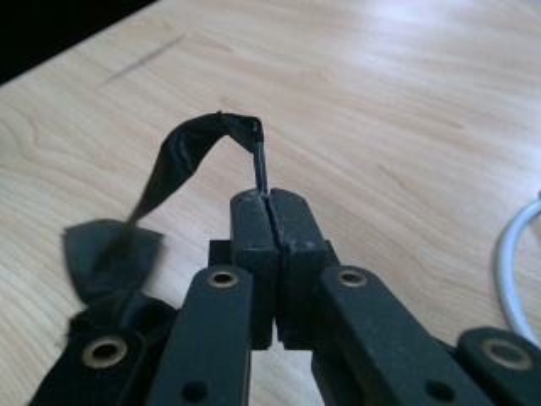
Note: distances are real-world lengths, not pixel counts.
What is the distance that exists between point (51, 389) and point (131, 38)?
0.330m

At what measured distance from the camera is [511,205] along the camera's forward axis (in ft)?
0.631

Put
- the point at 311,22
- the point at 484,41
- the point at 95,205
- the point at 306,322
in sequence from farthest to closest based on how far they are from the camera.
the point at 311,22 > the point at 484,41 > the point at 95,205 > the point at 306,322

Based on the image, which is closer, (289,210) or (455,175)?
(289,210)

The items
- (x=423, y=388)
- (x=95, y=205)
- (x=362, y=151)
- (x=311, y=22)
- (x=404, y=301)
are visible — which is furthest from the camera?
(x=311, y=22)

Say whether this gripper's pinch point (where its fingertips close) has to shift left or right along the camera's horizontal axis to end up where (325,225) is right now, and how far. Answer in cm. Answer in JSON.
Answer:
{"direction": "right", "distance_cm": 2.9}

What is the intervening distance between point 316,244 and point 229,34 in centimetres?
27.6

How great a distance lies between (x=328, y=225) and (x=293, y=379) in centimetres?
7.4

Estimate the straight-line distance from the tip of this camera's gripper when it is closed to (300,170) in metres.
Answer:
0.102

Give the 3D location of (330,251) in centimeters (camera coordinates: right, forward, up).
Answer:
(1.4, 8.8, -1.1)

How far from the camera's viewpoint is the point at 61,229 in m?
0.187

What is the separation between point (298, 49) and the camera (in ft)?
0.947

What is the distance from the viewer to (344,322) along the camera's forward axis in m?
0.063

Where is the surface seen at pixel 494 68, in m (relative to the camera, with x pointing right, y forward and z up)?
(0.153, 0.266, 0.092)

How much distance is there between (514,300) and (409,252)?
4.2 centimetres

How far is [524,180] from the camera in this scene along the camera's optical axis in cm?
20.3

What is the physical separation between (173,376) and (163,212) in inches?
6.00

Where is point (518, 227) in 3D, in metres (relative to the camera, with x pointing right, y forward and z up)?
(0.113, 0.179, -0.011)

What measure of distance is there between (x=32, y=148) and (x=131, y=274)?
0.419 ft

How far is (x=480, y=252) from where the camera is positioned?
17.6cm

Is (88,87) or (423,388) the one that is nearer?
(423,388)

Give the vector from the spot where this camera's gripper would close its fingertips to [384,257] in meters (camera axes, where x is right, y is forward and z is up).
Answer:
(0.054, 0.062, -0.019)

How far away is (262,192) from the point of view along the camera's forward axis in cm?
11.8

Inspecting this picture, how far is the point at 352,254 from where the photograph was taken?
0.176 m

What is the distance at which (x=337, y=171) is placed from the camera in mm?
209

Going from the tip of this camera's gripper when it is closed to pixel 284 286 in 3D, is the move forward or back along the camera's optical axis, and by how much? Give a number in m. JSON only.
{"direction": "back", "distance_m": 0.031}

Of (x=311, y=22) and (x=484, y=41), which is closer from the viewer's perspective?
(x=484, y=41)
